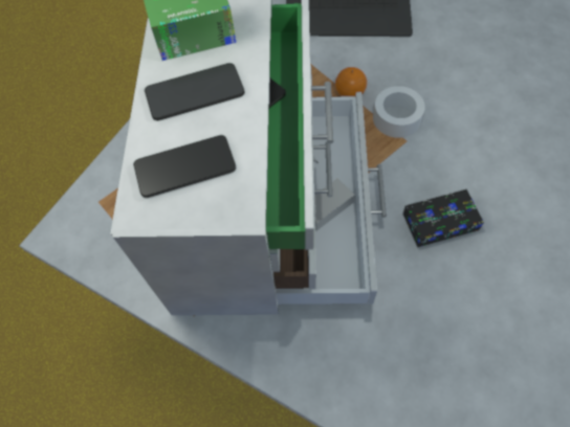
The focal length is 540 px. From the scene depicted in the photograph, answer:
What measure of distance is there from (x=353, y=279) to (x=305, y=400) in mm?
247

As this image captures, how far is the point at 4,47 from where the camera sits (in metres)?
2.564

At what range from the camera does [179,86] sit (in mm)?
862

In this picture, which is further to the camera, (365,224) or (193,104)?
(365,224)

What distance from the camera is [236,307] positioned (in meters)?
1.019

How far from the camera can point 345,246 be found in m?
1.106

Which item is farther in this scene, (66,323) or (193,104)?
(66,323)

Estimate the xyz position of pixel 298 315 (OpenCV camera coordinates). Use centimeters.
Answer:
(2.6, 20.0, 105.6)

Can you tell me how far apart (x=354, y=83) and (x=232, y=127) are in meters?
0.509

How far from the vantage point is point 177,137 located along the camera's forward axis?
0.825 metres

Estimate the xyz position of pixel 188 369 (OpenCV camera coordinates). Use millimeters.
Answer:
(-326, 527, 1820)

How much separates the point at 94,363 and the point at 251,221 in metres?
1.342

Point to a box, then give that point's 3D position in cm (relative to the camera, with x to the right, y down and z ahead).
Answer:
(191, 20), at (-14.6, -30.2, 84.6)

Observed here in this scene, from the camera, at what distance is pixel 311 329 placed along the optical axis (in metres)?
1.043

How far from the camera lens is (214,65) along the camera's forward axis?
89.1 cm

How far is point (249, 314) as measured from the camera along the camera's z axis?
3.473 ft

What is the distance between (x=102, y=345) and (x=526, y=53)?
5.226 ft

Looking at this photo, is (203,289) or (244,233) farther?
(203,289)

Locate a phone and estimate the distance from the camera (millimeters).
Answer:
(194, 91), 856 millimeters
